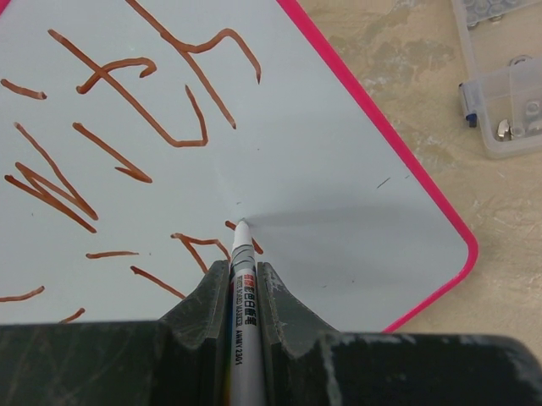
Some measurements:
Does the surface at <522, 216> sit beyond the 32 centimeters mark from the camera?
no
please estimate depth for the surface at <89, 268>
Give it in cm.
approximately 18.2 centimeters
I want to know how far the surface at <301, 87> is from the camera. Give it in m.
approximately 0.151 meters
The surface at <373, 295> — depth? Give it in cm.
approximately 22.6 centimeters
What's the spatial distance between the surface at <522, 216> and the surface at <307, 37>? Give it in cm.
approximately 20.1 centimeters
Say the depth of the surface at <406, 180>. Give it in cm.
approximately 18.4 centimeters
